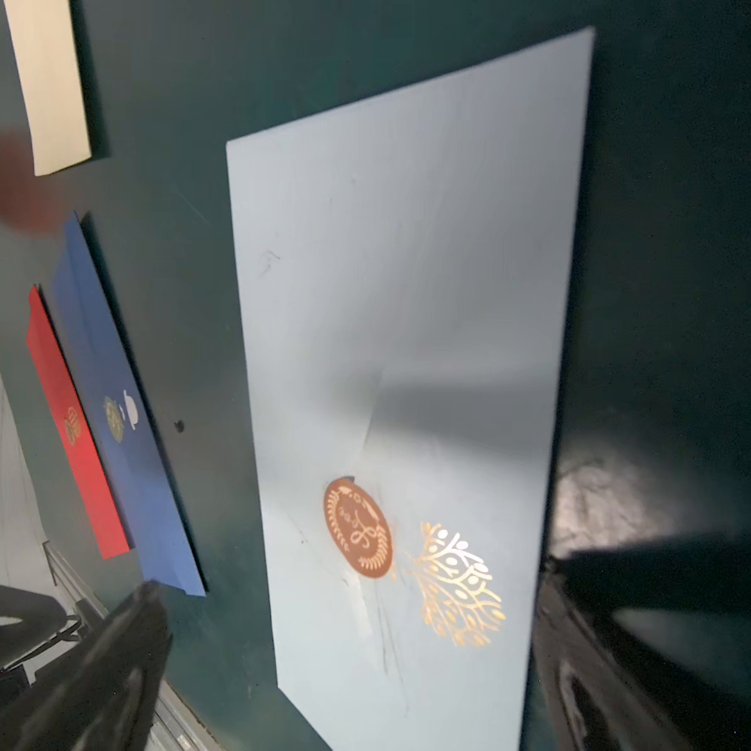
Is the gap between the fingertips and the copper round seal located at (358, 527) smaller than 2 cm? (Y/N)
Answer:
N
